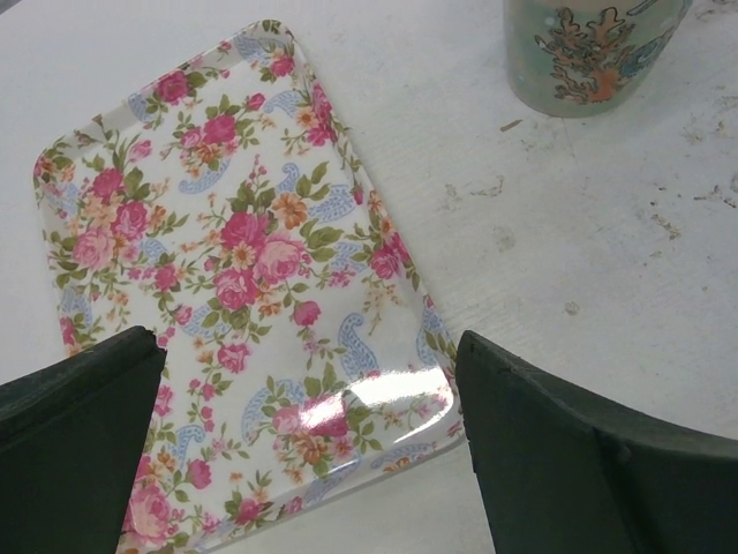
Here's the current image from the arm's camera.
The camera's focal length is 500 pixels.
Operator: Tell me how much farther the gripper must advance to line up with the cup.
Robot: 137 mm.
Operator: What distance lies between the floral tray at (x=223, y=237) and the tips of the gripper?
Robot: 181 mm.
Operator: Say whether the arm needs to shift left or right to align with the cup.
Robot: Right.
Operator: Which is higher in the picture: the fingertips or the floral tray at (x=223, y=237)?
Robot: The floral tray at (x=223, y=237).
